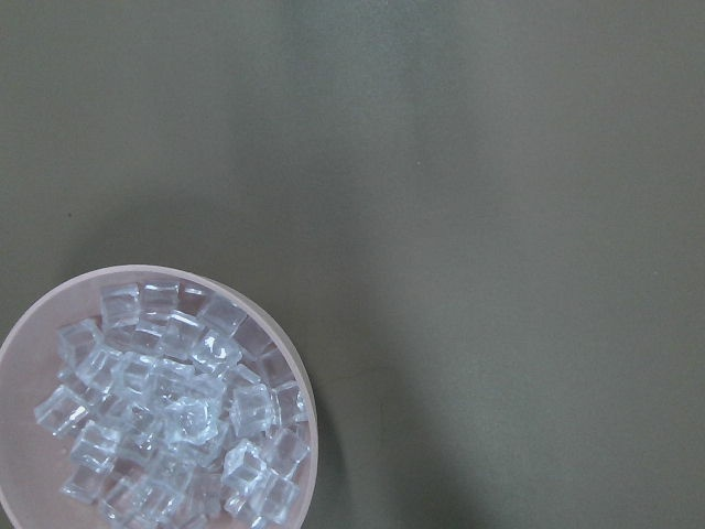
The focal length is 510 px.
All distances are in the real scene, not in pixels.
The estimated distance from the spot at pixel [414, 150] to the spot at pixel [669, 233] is 178 millimeters.
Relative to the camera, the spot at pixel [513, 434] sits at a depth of 359 millimeters.
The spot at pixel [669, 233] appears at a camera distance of 339 millimeters.
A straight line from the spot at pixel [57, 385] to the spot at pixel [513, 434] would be 311 millimeters long.
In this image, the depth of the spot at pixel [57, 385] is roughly 334 millimeters.
